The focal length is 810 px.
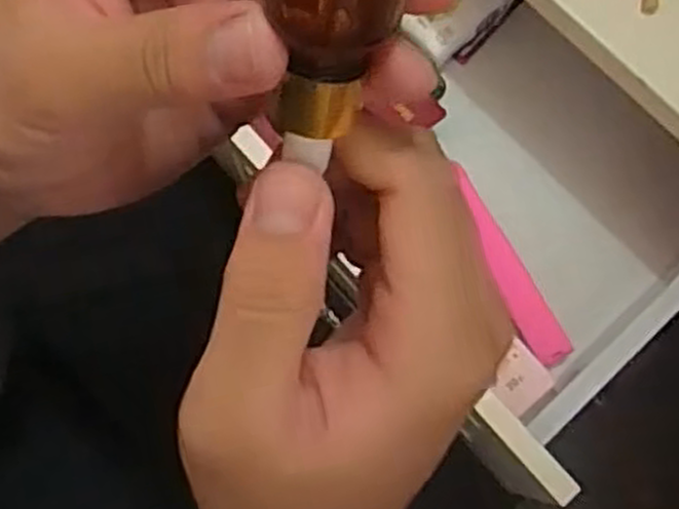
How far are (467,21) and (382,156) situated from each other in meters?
0.471

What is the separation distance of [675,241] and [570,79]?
151 mm

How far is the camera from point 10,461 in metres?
0.349

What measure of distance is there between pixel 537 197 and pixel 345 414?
0.457 meters

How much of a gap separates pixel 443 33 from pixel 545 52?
0.102 meters

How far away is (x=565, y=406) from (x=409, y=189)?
0.388m

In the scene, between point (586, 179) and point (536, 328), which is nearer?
point (536, 328)

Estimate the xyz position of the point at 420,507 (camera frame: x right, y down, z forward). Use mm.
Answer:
(58, 180, 601)

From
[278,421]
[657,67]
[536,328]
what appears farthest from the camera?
[536,328]

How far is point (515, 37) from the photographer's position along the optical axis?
2.176 feet

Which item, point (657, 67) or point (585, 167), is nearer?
point (657, 67)

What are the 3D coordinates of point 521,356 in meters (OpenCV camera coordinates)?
(0.118, 0.066, 0.540)

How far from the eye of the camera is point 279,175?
175 mm

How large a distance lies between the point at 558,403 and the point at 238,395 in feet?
1.287

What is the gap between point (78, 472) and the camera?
14.07 inches

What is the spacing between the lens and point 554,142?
66.4 cm

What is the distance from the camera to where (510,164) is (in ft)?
2.006

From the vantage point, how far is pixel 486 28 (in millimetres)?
628

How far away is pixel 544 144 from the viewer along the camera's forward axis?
0.667 meters

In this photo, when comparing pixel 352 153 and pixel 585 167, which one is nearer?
pixel 352 153

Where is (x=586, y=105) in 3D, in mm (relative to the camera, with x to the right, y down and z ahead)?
(198, -120, 651)

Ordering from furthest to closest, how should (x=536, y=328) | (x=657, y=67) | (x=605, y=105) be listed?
1. (x=605, y=105)
2. (x=536, y=328)
3. (x=657, y=67)

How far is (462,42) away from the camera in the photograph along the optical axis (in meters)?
0.621
